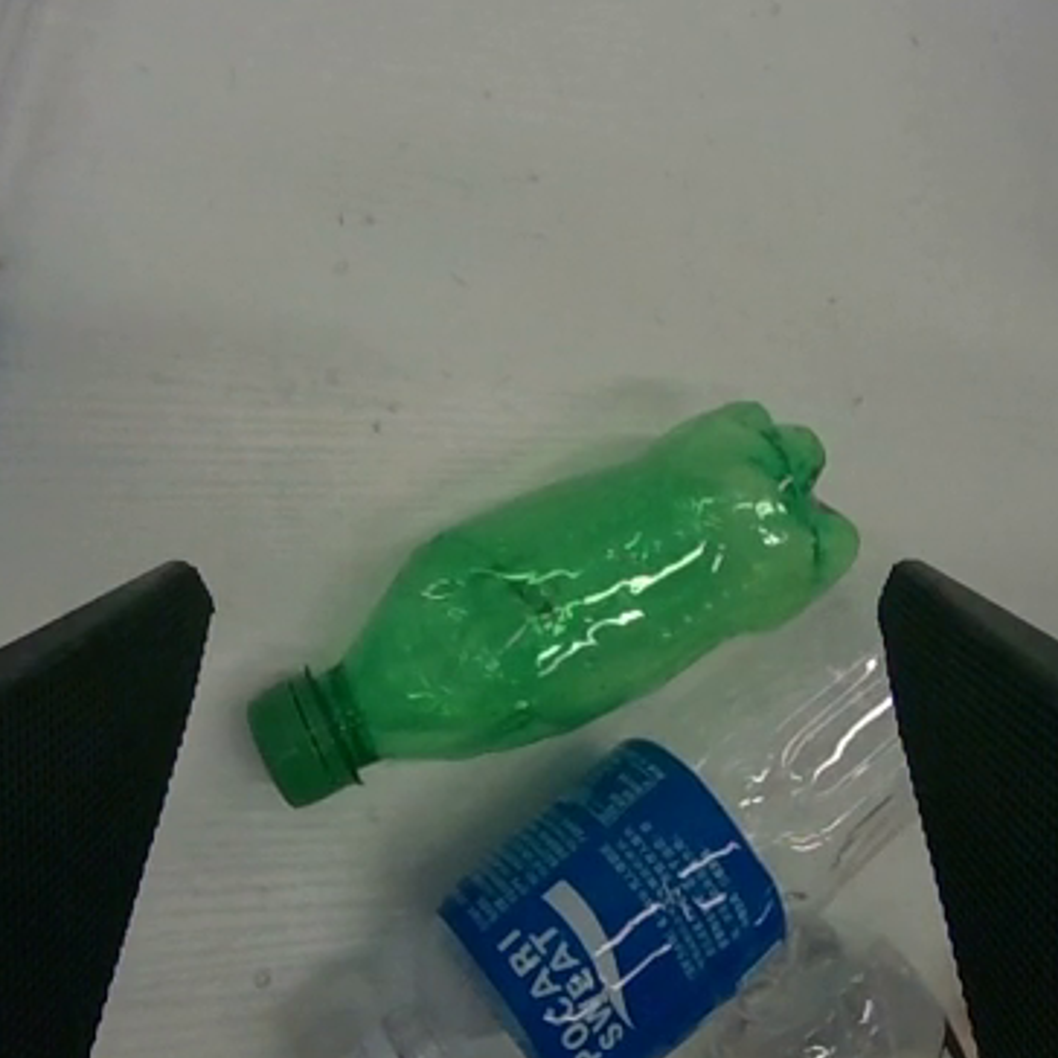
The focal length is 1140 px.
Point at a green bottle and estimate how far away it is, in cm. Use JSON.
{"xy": [536, 617], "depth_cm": 28.3}
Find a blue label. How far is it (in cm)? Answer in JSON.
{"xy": [626, 911], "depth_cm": 26.3}
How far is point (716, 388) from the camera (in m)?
0.356
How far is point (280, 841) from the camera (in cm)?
28.9
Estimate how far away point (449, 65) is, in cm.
33.3
